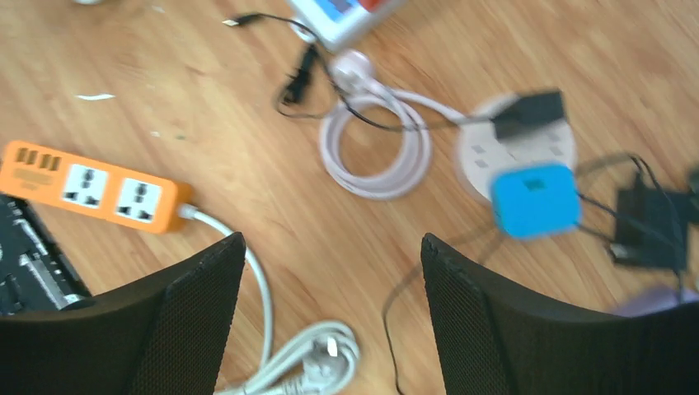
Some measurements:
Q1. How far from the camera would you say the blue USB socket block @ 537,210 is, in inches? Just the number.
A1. 11.2

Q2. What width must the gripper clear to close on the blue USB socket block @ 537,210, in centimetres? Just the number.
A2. 6.7

